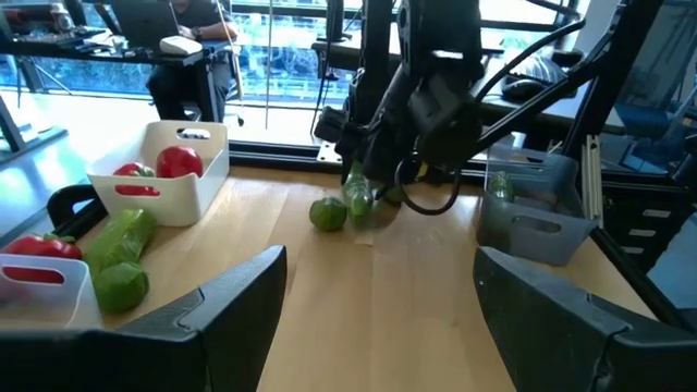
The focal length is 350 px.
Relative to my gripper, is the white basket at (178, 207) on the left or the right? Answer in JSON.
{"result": "left"}
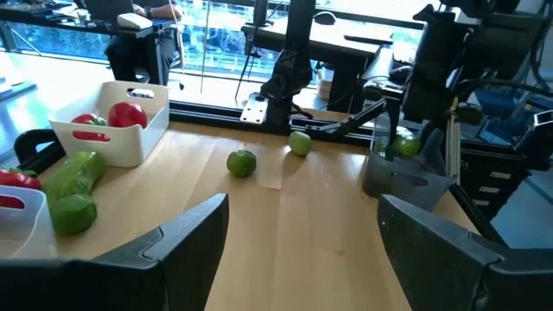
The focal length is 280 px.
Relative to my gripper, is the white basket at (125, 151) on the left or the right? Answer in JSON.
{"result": "left"}
